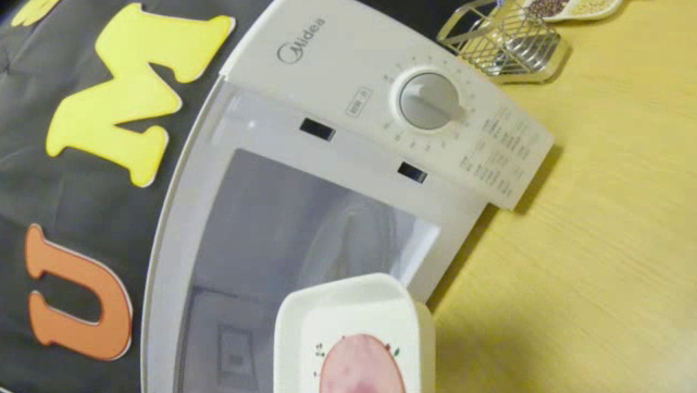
From the camera, how far is the spot at (337,130)?
Approx. 233 millimetres
The spot at (465,144) vs the plate at (352,354), which is nearer the lens?
The plate at (352,354)
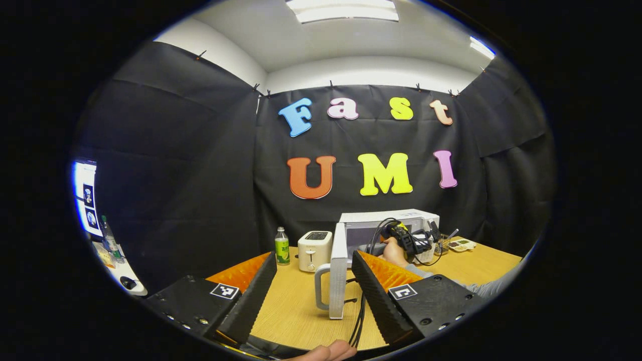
From the camera, how far is the spot at (293,257)?
Approx. 650 millimetres
The spot at (419,267) vs the spot at (344,112), which is nearer the lens?
The spot at (419,267)
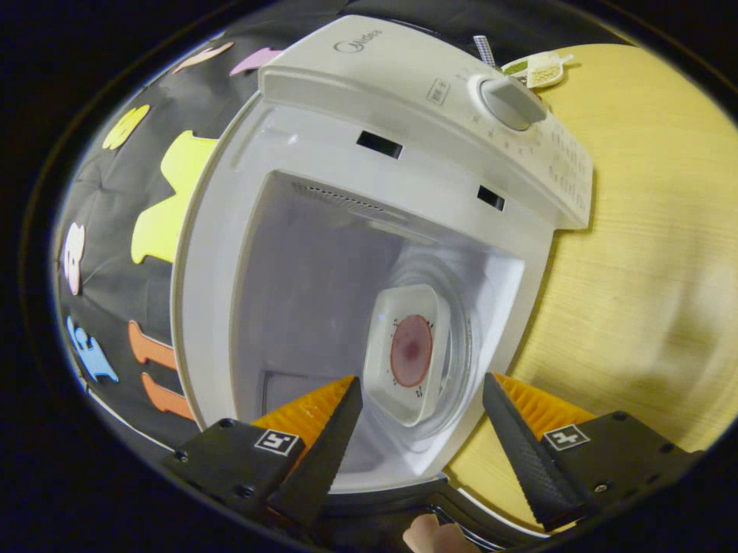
From the camera, how far is the spot at (324,183)?
Approx. 109 millimetres
The spot at (452,346) vs the spot at (506,124), which is nearer the lens?
The spot at (506,124)
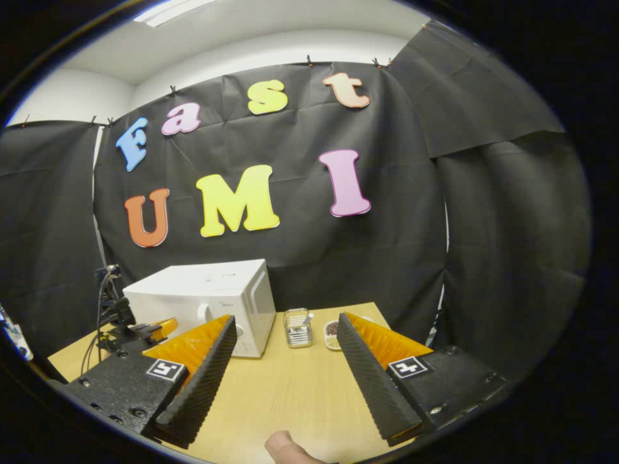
From the camera, how far is the spot at (198,319)?
Approx. 399 millimetres
The spot at (355,130) vs the spot at (259,367), which is nearer the lens?
The spot at (259,367)
